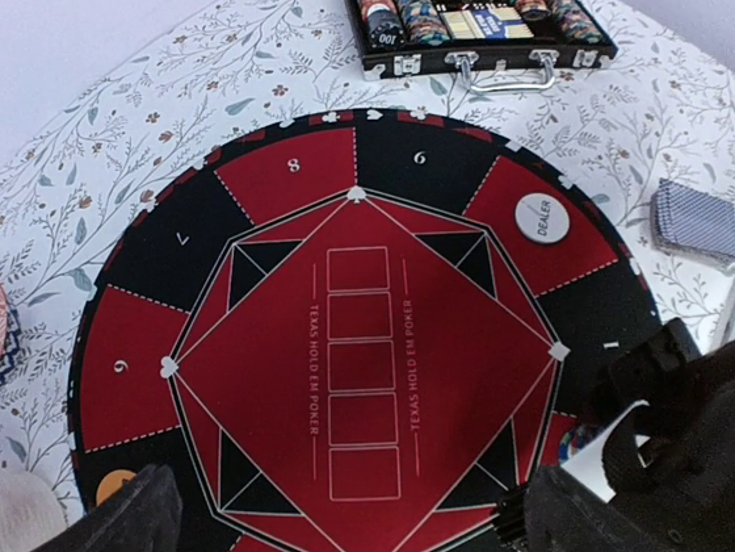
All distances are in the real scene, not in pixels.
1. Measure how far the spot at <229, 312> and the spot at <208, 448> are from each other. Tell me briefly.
Approximately 103 millimetres.
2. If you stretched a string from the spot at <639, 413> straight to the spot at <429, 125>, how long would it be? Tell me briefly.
Roughly 303 millimetres.
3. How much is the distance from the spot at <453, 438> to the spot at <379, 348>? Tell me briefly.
I get 80 millimetres.
